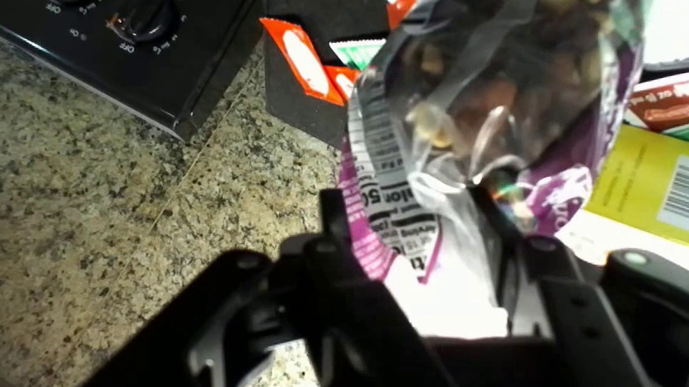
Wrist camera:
Is a yellow-green box visible?
Yes.
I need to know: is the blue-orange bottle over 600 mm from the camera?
I can't spot any blue-orange bottle.
